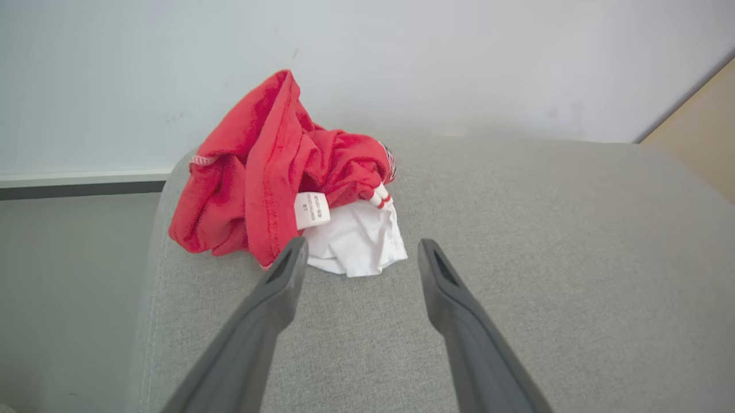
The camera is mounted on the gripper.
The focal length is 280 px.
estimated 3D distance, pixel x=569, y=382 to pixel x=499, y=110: 57 centimeters
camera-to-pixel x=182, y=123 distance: 53 centimeters
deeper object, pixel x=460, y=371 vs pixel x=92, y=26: pixel x=92, y=26
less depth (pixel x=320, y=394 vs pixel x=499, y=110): pixel x=320, y=394
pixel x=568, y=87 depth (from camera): 58 centimeters
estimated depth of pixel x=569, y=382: 21 centimeters
